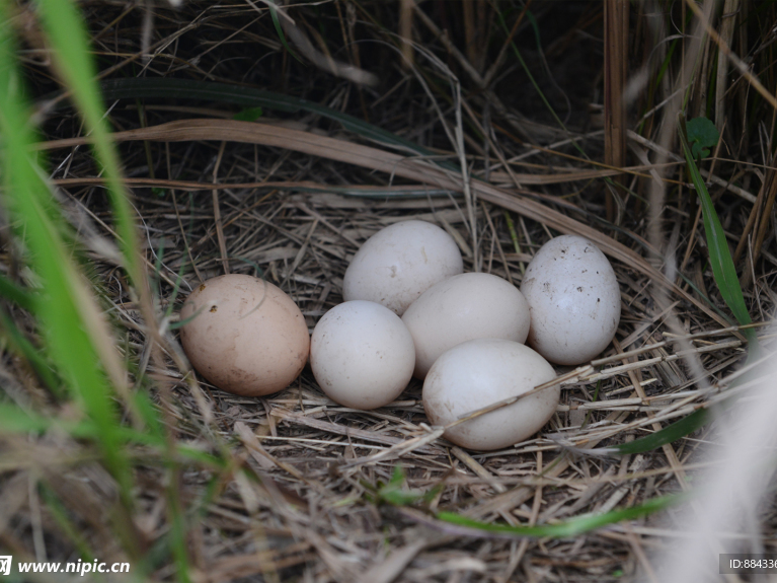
0.09 meters wide hole, the brown egg at pixel [244, 335] pass or not
Answer yes or no.
yes
What's the minimum gripper opening that fits around the egg at pixel [486, 387]? Tell me briefly.
Something like 0.043 meters.
How wide must the gripper open to fit around the speckled egg at pixel [571, 300]? Tell me briefly.
Close to 0.041 meters.
Which is at less depth: the green grass blade at pixel [252, 101] or the egg at pixel [486, 387]? Tell me briefly.
The egg, by the look of it.
If you measured straight from the green grass blade at pixel [252, 101] to the egg at pixel [486, 387] with a ruler, what would you get? Tell me briefly.
approx 0.178 meters
